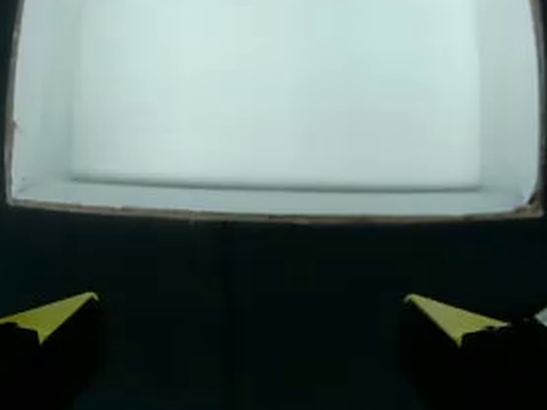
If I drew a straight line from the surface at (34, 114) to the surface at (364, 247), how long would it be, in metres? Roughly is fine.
0.29 metres
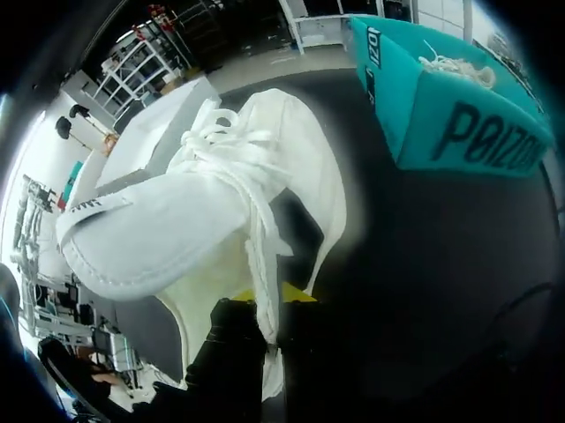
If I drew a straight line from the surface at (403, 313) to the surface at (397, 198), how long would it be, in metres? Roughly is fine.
0.14 metres
